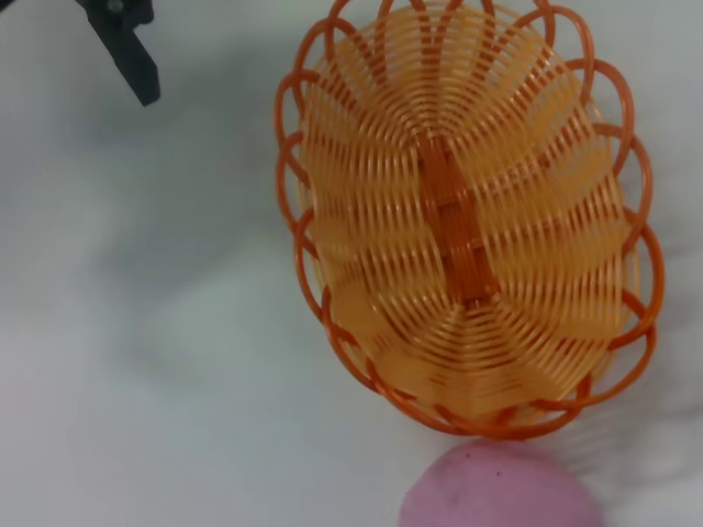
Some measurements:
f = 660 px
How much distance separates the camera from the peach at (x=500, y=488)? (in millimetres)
About 188 millimetres
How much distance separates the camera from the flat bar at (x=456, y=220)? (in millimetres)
About 259 millimetres
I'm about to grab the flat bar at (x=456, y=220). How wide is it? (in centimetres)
About 1.9 centimetres
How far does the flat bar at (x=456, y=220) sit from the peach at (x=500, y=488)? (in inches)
About 4.2 inches
